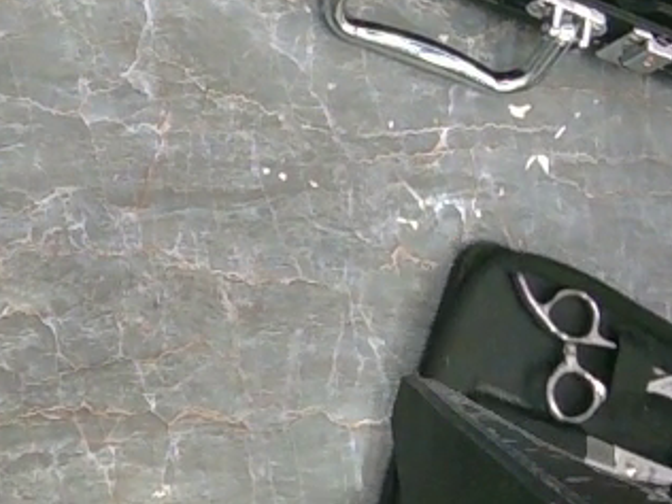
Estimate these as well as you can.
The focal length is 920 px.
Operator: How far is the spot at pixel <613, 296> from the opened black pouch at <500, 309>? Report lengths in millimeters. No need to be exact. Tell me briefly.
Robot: 55 mm
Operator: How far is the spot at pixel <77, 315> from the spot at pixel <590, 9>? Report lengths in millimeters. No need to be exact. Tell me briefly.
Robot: 241 mm
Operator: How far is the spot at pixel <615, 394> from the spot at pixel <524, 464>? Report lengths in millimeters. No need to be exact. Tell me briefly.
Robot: 319 mm
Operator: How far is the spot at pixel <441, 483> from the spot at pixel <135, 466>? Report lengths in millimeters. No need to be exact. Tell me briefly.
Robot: 218 mm
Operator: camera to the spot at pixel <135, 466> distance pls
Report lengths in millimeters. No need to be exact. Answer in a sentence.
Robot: The spot at pixel <135, 466> sits about 326 mm away.
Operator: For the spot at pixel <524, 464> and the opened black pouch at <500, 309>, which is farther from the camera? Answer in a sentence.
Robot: The opened black pouch at <500, 309> is further.
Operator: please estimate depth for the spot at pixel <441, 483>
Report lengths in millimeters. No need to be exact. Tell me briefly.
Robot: Approximately 132 mm.
